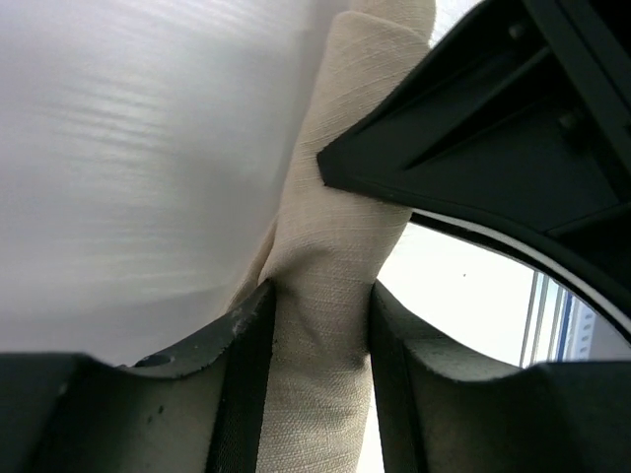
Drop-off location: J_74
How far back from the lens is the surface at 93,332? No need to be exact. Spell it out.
one hundred nineteen millimetres

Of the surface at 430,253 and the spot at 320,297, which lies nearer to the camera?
the spot at 320,297

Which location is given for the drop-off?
J_74

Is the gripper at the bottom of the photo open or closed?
It is partly closed, with its fingers on either side of the fabric.

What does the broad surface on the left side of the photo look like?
Smooth, shiny and grey

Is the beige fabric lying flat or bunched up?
Bunched up

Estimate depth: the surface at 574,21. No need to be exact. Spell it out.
eighty-five millimetres

